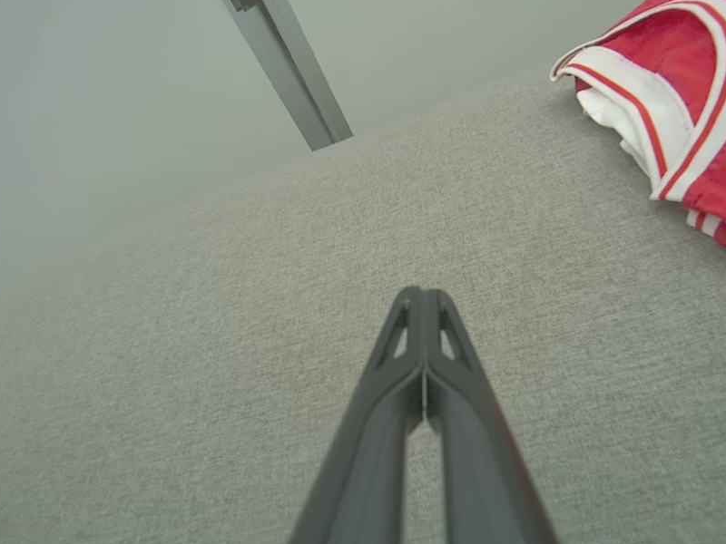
[INFO] depth reading for the spot at (x=89, y=419): 0.261m
[INFO] which farther the spot at (x=197, y=53) or the spot at (x=723, y=60): The spot at (x=197, y=53)
[INFO] range to the spot at (x=650, y=348): 0.152m
[INFO] distant one of the spot at (x=479, y=528), the spot at (x=506, y=359): The spot at (x=506, y=359)
[INFO] camera-to-spot at (x=235, y=497) distance: 0.187m
[INFO] point-to-point distance the spot at (x=235, y=497)–the spot at (x=89, y=419): 0.125m
